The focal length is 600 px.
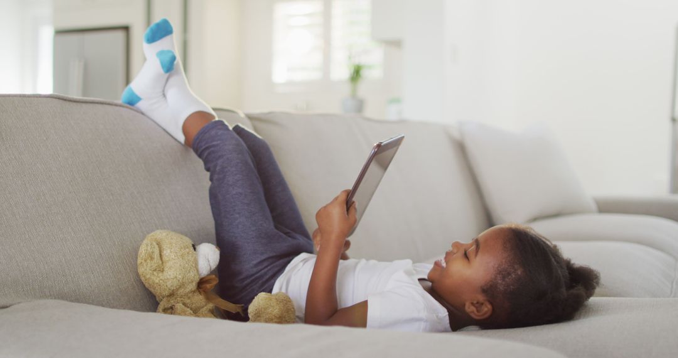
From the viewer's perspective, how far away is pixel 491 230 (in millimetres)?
1012

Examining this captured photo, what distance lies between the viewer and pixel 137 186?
3.54 feet

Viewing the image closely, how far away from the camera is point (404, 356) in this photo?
52 centimetres

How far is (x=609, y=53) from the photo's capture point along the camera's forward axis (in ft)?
14.1

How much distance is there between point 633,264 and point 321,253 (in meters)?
0.86

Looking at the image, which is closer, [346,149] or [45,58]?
[346,149]

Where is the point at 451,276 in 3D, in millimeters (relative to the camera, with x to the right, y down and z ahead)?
(192, 167, 1022)

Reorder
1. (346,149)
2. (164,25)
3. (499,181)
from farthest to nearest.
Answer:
(499,181)
(346,149)
(164,25)

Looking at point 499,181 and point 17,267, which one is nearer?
point 17,267

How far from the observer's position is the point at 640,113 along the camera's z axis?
13.8 ft

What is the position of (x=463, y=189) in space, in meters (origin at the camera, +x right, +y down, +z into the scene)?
(0.48, 0.04, 2.31)

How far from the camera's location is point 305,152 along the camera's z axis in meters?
1.62

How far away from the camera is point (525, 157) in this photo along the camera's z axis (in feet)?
7.95

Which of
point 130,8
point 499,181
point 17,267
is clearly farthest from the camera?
point 130,8

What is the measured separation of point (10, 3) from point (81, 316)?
7112 mm

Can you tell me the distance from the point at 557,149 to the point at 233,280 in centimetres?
191

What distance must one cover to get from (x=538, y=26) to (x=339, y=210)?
396 cm

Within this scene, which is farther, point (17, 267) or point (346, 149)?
point (346, 149)

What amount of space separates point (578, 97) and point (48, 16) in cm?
558

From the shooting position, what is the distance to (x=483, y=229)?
2338 mm

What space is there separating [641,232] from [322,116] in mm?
1068

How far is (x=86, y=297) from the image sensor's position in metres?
0.89

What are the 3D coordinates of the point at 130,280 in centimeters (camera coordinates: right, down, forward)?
(-33, 16, 96)
